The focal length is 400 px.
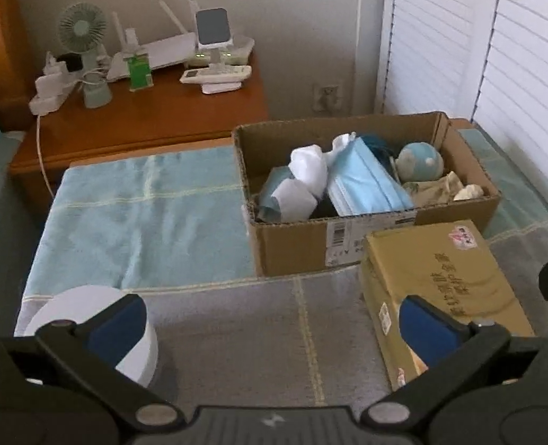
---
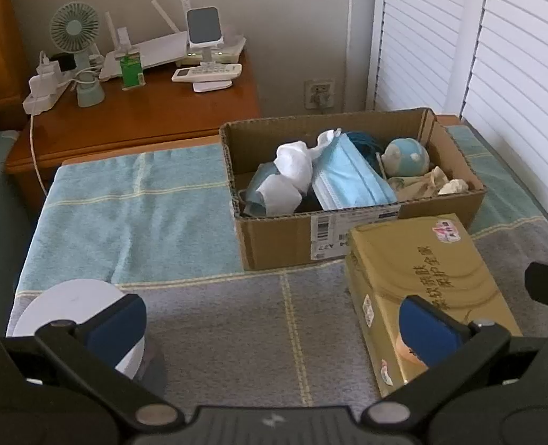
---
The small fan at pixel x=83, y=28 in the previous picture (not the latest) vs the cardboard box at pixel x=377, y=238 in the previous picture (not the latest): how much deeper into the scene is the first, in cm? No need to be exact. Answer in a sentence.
The depth of the small fan at pixel x=83, y=28 in the previous picture (not the latest) minus the depth of the cardboard box at pixel x=377, y=238 in the previous picture (not the latest) comes out to 33 cm.

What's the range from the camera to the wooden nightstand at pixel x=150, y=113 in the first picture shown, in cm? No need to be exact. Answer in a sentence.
The wooden nightstand at pixel x=150, y=113 in the first picture shown appears at a camera distance of 67 cm.

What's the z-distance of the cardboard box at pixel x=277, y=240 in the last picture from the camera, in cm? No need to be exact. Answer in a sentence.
The distance between the lens and the cardboard box at pixel x=277, y=240 in the last picture is 32 cm.

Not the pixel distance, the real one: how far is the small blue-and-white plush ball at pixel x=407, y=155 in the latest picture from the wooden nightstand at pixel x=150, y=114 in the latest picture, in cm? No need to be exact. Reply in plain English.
Straight-line distance, the small blue-and-white plush ball at pixel x=407, y=155 in the latest picture to the wooden nightstand at pixel x=150, y=114 in the latest picture: 48 cm.

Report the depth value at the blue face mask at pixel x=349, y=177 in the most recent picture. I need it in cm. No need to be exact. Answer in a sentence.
Looking through the camera, the blue face mask at pixel x=349, y=177 in the most recent picture is about 33 cm away.

